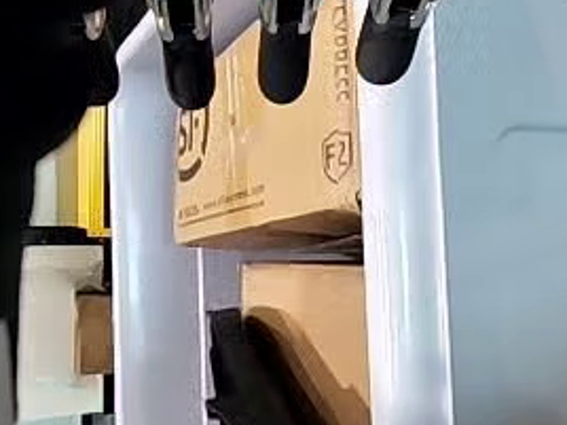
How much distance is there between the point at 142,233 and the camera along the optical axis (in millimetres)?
508

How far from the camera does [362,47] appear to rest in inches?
5.81

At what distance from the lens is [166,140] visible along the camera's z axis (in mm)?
498

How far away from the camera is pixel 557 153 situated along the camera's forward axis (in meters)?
0.265

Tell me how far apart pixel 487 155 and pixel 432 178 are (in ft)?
0.181

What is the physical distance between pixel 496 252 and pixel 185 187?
0.253m

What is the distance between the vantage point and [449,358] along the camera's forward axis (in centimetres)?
19.6

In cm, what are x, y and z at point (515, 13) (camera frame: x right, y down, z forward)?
(8.8, -7.5, 25.6)

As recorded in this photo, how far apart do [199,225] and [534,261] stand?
0.226m

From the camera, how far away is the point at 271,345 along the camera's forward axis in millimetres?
421

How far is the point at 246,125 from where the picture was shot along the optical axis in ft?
1.182

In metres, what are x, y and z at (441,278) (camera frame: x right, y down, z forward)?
(0.046, 0.019, 0.197)

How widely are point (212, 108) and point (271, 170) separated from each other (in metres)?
0.091

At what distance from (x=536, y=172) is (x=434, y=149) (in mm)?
79

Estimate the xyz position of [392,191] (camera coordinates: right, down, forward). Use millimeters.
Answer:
(32, -6, 199)

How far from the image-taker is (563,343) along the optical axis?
0.261 m

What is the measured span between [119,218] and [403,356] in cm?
35.1

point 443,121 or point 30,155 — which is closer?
point 30,155

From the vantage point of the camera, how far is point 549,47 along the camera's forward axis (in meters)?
0.266
